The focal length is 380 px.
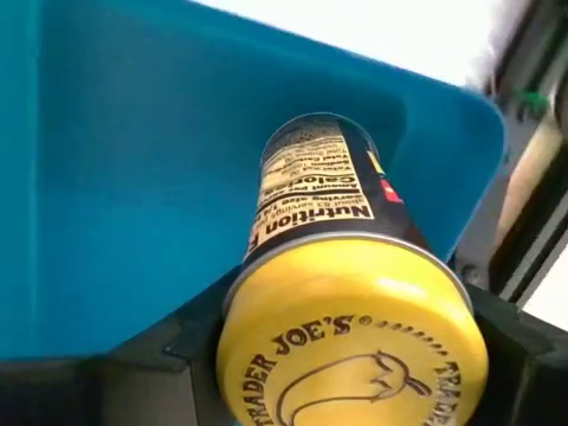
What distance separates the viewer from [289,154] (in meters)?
0.117

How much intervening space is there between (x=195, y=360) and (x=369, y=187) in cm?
5.4

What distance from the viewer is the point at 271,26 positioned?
0.545 ft

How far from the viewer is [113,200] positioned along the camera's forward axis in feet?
0.656

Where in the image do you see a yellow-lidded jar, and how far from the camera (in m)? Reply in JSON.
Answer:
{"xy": [330, 297], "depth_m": 0.060}

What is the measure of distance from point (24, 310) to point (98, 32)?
0.161m

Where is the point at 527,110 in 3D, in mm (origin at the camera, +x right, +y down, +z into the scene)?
(108, -46, 165)

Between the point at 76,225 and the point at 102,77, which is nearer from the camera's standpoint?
the point at 102,77

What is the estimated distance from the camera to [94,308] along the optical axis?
0.230m

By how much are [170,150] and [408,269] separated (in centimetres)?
15.2

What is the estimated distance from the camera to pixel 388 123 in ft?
0.610

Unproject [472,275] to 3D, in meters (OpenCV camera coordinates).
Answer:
(0.087, 0.029, 0.171)

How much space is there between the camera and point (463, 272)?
17.2 centimetres

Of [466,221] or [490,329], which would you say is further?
[466,221]

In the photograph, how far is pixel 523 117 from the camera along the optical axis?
0.543 ft

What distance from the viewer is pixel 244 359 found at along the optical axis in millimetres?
64

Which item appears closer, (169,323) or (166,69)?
(169,323)

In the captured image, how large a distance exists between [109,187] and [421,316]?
0.583ft
